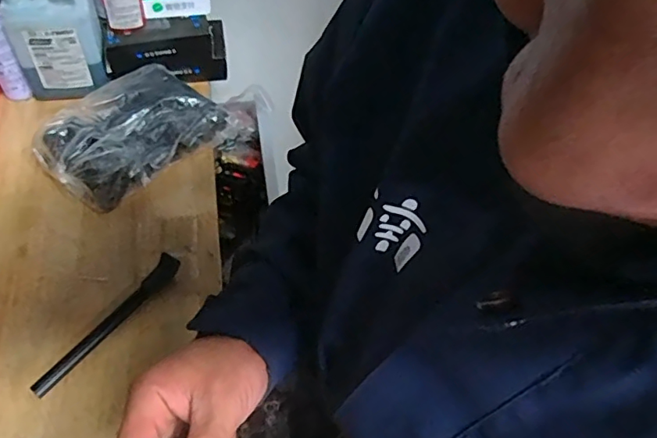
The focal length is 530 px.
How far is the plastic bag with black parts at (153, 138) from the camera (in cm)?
78.2
